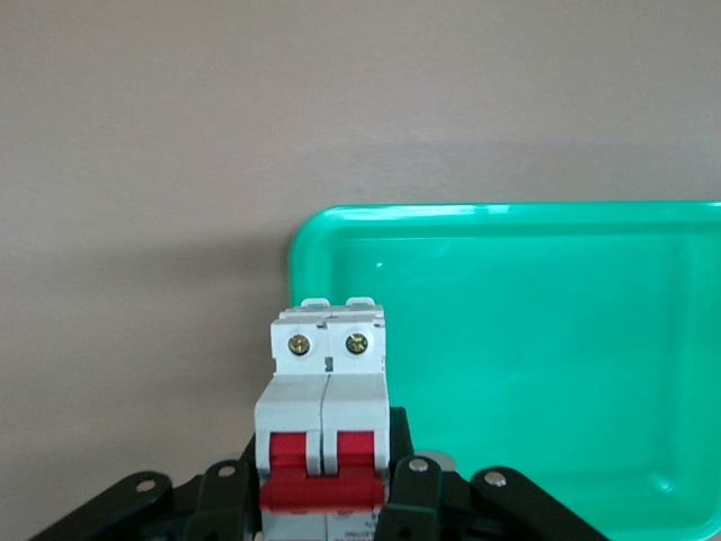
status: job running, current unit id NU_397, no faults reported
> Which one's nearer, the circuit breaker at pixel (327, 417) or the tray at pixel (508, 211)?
Pretty sure it's the circuit breaker.
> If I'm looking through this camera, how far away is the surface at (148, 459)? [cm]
Estimated at 32.5 cm.
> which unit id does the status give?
the unit id is NU_397.
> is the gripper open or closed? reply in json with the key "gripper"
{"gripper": "closed"}
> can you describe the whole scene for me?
a black gripper is holding a white circuit breaker with a red switch at the bottom of the view. behind it and to the right is an empty green tray with rounded corners. the surface around them is plain and greyish beige.
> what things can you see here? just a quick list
circuit breaker, green tray, black gripper fingers
